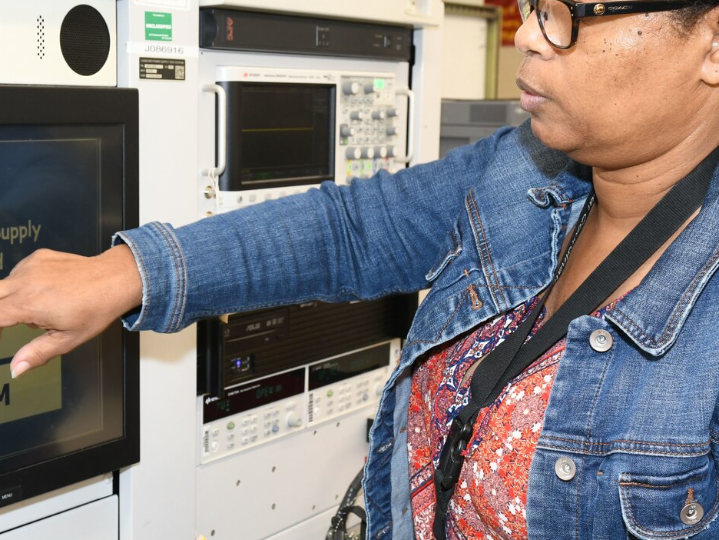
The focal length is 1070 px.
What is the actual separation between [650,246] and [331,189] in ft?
1.36

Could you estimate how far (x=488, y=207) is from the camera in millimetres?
1221

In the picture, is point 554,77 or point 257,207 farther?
point 257,207

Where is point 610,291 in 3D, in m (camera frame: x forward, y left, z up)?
(1.05, -0.24, -0.02)

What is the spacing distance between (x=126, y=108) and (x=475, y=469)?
0.62m

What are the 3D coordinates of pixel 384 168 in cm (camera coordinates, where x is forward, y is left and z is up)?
(191, -4, 18)

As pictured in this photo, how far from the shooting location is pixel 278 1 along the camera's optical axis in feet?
5.18

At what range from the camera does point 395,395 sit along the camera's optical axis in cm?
125

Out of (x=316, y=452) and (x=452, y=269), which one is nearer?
(x=452, y=269)

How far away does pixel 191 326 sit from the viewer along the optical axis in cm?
150

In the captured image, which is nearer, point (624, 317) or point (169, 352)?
point (624, 317)

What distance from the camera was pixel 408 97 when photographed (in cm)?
197

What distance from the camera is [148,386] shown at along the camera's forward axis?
143 centimetres

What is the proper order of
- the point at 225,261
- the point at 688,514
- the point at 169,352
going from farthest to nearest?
the point at 169,352 → the point at 225,261 → the point at 688,514

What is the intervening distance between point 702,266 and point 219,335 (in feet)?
2.68

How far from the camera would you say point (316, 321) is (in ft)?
5.96

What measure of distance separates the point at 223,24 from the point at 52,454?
65 cm

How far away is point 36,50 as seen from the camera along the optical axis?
121cm

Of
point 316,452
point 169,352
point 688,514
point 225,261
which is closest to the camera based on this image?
point 688,514

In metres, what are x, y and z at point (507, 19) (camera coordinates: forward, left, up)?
(11.79, -1.55, 2.67)

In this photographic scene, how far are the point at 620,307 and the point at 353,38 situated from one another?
0.94 meters

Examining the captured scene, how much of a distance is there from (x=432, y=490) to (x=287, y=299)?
28 cm

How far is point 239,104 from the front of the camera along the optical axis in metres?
1.58
